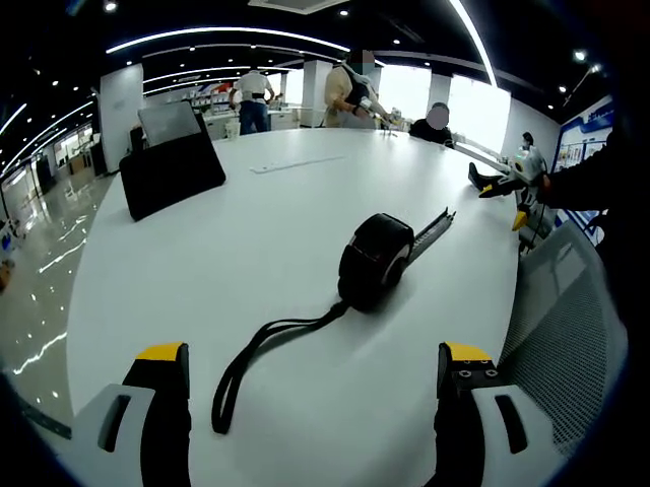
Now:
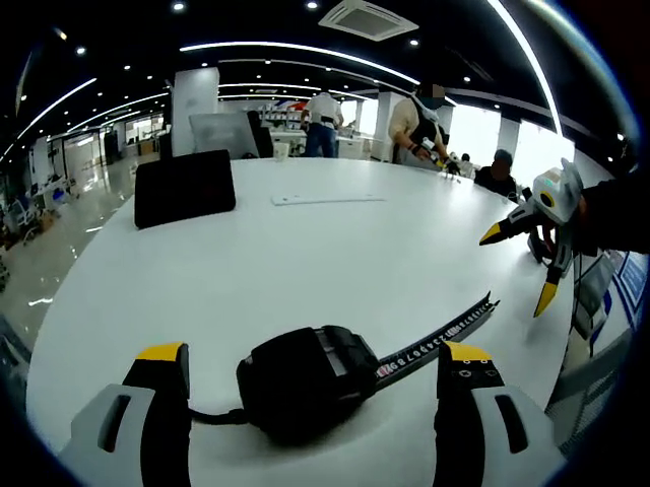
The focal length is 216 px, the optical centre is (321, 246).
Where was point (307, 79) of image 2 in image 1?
[231, 60]
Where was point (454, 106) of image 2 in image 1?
[382, 66]
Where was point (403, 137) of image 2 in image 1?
[341, 102]
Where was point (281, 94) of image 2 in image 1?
[204, 79]
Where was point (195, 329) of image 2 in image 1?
[256, 272]
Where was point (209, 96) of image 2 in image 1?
[136, 95]
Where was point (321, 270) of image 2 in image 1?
[325, 211]
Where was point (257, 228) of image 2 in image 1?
[255, 193]
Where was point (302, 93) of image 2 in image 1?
[225, 74]
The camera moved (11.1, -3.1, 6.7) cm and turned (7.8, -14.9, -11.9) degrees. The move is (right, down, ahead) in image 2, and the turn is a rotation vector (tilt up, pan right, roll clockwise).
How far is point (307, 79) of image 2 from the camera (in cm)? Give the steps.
Match in image 1: (231, 60)
Lens distortion: too large to triangulate
Depth ≈ 471.5 cm
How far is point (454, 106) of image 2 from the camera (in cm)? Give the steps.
Match in image 1: (382, 66)
Lens distortion: too large to triangulate
Depth ≈ 403.4 cm
